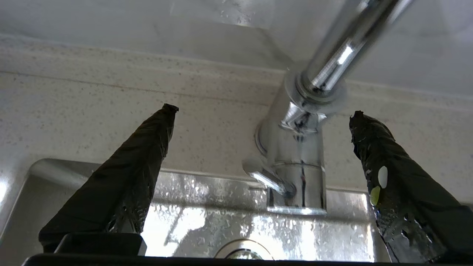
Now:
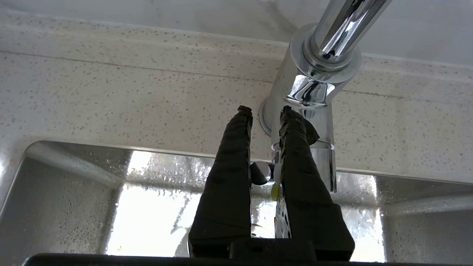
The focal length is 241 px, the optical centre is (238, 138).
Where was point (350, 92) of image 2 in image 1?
[340, 115]
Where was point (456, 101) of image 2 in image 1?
[436, 125]
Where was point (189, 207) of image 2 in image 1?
[183, 222]
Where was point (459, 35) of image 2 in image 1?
[435, 68]
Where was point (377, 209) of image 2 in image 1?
[368, 224]
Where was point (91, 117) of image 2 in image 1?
[95, 137]
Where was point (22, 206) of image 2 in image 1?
[24, 223]
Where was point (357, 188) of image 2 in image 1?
[349, 205]
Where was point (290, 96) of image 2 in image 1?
[284, 123]
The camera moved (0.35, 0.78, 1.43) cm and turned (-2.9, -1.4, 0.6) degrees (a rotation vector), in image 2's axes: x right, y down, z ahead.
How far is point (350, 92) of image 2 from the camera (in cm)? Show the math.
Same point in image 1: (340, 115)
Lens distortion: small
With the camera's turn undone = (340, 115) rotated by (2.9, 1.4, -0.6) degrees = (347, 101)
Shift in y = 101 − 92 = 9 px, too small to triangulate
Depth ≈ 24.7 cm
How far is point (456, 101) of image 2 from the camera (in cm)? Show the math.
Same point in image 1: (436, 125)
Lens distortion: small
With the camera's turn undone = (436, 125) rotated by (2.9, 1.4, -0.6) degrees = (447, 110)
Shift in x = 447 − 456 = -9 px, too small to triangulate
Depth ≈ 24.4 cm
